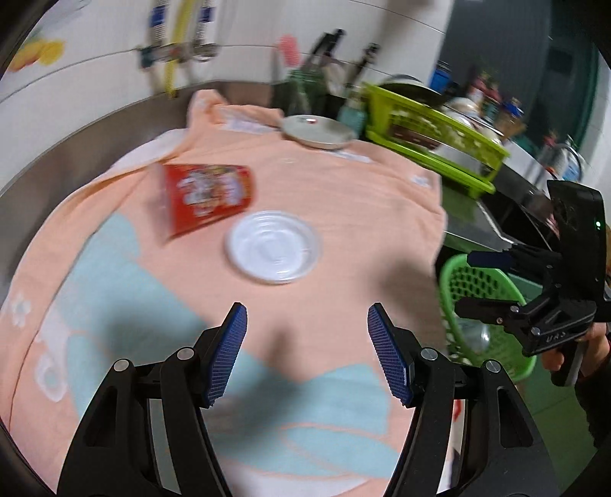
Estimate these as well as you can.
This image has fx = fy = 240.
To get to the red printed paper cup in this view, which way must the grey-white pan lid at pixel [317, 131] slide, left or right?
left
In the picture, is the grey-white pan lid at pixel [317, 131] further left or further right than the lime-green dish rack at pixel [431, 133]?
left
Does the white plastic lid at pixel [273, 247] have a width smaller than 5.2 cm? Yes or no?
no
